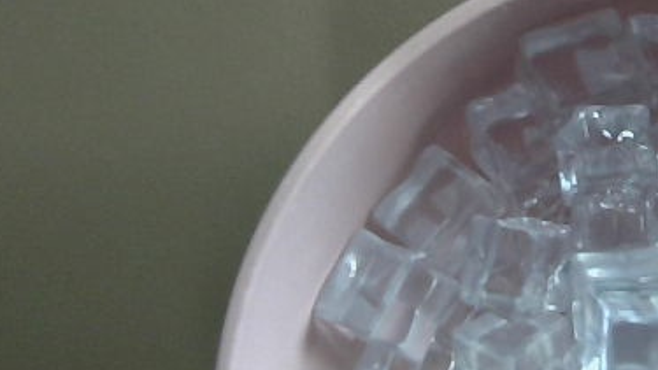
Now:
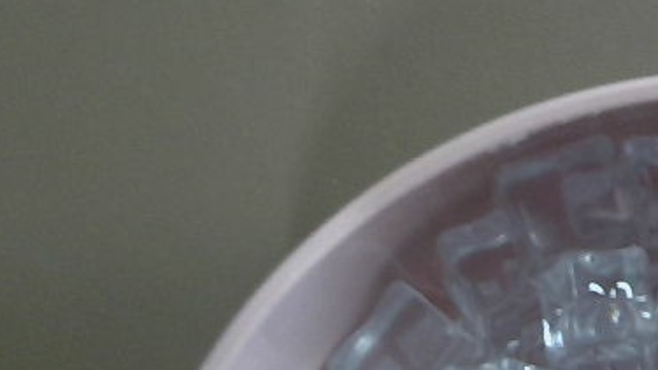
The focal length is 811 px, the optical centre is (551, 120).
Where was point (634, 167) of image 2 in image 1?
[638, 42]
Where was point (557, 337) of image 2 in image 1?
[571, 179]
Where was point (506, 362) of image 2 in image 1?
[525, 218]
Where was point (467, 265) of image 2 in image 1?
[494, 132]
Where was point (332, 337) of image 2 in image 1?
[378, 188]
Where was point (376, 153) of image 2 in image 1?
hidden
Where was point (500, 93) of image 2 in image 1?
out of view
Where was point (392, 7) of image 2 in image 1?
out of view
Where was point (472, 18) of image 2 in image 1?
out of view
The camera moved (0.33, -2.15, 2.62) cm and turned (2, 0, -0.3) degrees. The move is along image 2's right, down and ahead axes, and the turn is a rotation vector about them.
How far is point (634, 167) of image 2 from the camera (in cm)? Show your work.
Same point in image 1: (638, 42)
Lens distortion: small
With the camera's turn undone = (638, 42) rotated by (-2, 0, 0.3) degrees = (638, 71)
Parallax in y = 71 - 167 = -96 px
Pixels from centre = 71 - 120 = -49 px
Depth = (focal length * move down - pixels from centre * move ahead) / parallax = (811 * (-2.15) - (-49) * 2.62) / (-96) = (-1743.65 - (-128.38)) / (-96) = -1615.27 / (-96) = 16.8 cm
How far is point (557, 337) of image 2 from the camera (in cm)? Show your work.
Same point in image 1: (571, 179)
Lens distortion: small
With the camera's turn undone = (571, 179) rotated by (-2, 0, 0.3) degrees = (571, 208)
Parallax in y = 208 - 337 = -129 px
Pixels from centre = 208 - 120 = 88 px
Depth = (focal length * move down - pixels from centre * move ahead) / parallax = (811 * (-2.15) - 88 * 2.62) / (-129) = (-1743.65 - 230.56) / (-129) = -1974.21 / (-129) = 15.3 cm
